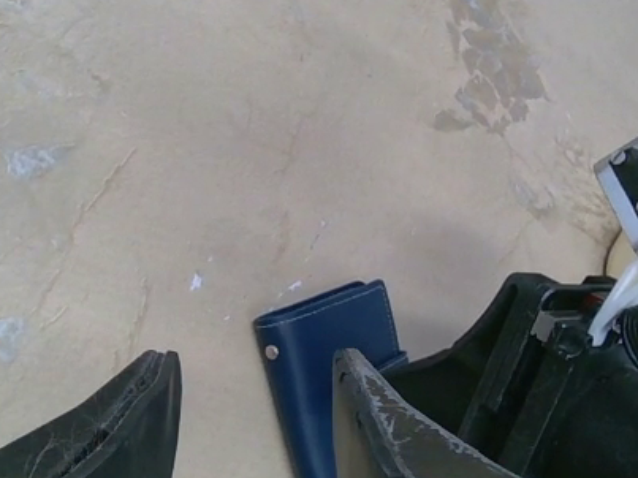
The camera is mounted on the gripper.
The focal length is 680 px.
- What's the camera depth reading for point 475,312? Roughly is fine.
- 0.41 m.
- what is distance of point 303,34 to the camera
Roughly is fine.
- 0.35 m.
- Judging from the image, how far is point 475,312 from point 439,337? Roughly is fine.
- 0.03 m.
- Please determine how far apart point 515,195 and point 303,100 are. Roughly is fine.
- 0.17 m.
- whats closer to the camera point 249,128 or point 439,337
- Point 249,128.
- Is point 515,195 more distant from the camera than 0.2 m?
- Yes.
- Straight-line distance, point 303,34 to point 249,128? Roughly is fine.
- 0.06 m.
